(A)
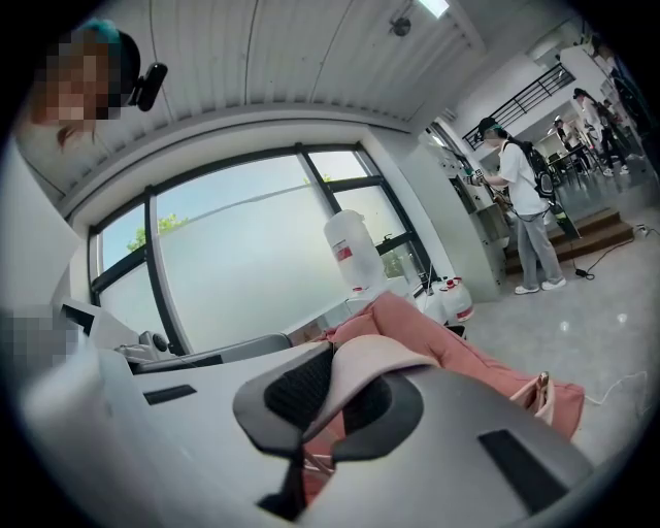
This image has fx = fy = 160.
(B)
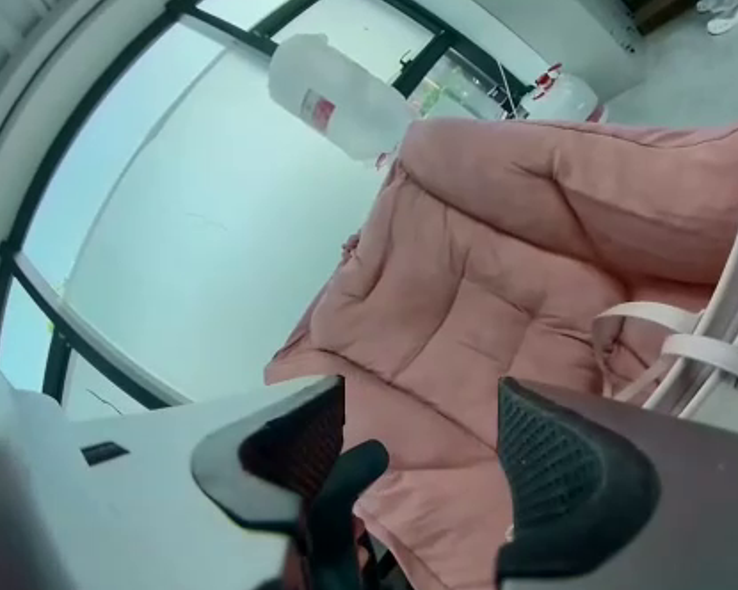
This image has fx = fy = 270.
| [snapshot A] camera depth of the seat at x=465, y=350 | 35.4 cm |
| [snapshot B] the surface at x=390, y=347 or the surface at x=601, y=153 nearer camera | the surface at x=601, y=153 |
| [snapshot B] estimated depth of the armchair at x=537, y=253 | 40.1 cm |
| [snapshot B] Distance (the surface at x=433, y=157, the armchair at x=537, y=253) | 26.4 cm |
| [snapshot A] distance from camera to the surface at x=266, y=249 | 128.7 cm |
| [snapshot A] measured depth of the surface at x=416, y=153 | 135.7 cm |
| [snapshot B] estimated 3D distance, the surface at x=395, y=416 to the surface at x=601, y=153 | 50.4 cm |
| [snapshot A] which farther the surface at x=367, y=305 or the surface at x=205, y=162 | the surface at x=205, y=162 |
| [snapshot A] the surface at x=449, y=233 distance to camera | 147.2 cm |
